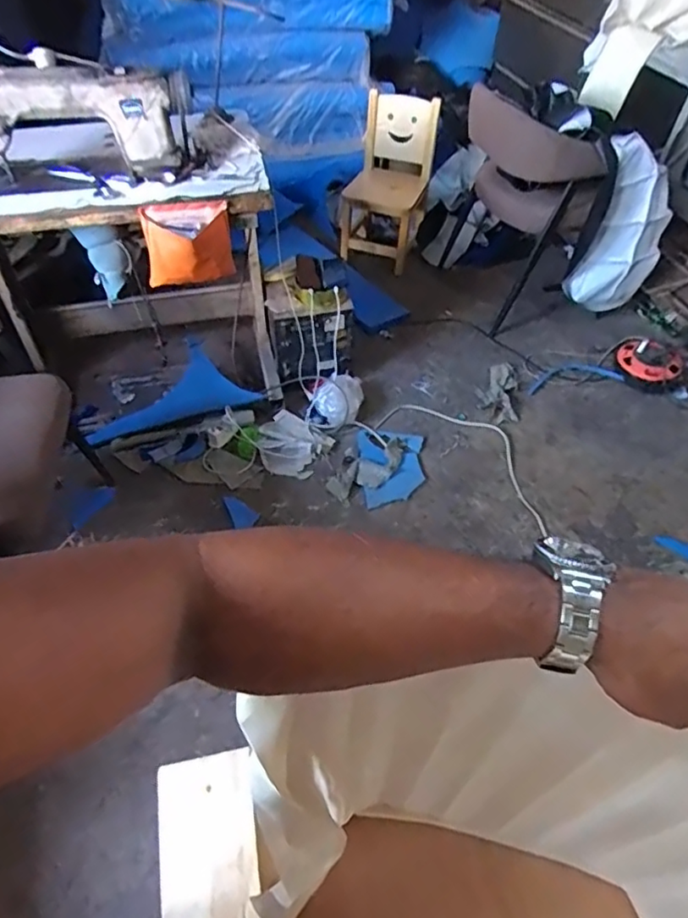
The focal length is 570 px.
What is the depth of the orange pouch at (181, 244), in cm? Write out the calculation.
Endpoints: (146, 248), (230, 237)
True size ≈ 20.5 cm
Size in pixels = sqrt((230 - 146)^2 + (248 - 237)^2) = 85 px
Distance = focal length * true size / size in pixels = 570 * 20.5 / 85 = 137.5 cm
